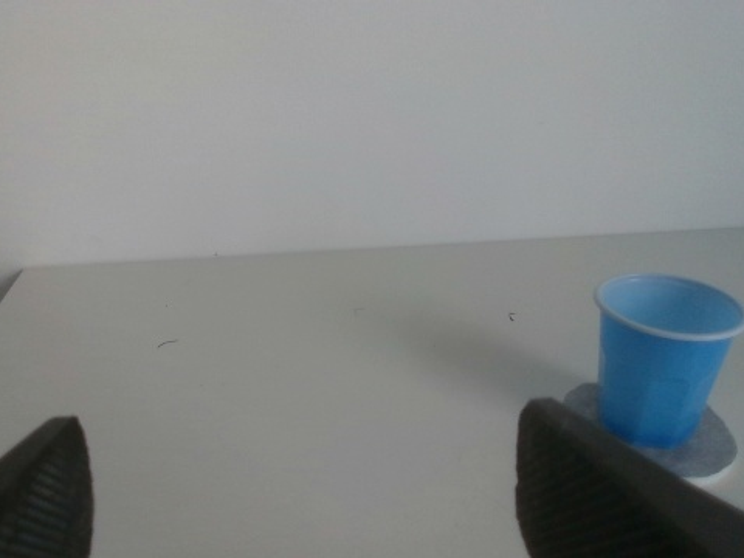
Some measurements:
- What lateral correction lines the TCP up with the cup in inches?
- Right by 8.3 inches
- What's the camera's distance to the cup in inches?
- 15.3 inches
